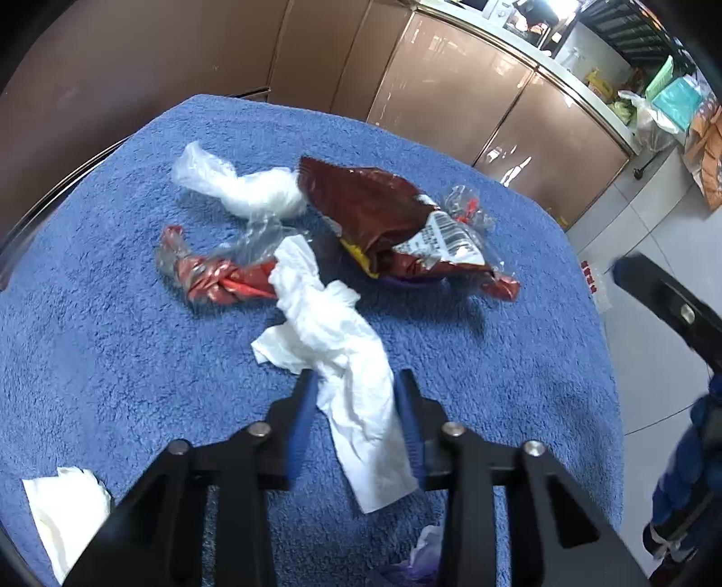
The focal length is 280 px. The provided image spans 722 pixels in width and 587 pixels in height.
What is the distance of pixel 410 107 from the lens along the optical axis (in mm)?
813

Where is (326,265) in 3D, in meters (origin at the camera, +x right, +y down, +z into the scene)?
(-0.019, -0.023, 0.163)

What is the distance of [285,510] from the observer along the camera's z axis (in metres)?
0.09

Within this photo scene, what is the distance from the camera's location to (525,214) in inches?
12.09

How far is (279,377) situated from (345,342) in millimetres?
38

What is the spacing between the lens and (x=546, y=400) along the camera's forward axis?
16.6 cm

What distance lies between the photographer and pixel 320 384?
118mm

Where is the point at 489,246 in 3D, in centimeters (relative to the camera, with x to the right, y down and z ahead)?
(12.2, -5.4, 23.2)

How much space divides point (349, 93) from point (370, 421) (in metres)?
0.91

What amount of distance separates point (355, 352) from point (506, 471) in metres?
0.07

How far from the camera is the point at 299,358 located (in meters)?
0.12

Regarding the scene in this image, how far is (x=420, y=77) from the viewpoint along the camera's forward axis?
0.71m

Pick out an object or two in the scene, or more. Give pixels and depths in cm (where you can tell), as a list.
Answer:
- blue towel-covered table (519, 384): 16.4 cm
- white plastic bag (244, 190): 14.5 cm
- purple wrapper (420, 560)
- long crumpled white tissue (343, 357): 11.4 cm
- dark red snack bag (393, 217): 11.9 cm
- twisted red wrapper (217, 280): 11.5 cm

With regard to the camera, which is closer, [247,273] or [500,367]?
[247,273]

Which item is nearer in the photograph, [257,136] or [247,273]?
[247,273]

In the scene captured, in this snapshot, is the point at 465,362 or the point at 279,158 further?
the point at 279,158

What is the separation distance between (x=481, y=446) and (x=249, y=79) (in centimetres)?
57.4

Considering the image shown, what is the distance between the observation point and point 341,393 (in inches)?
4.55
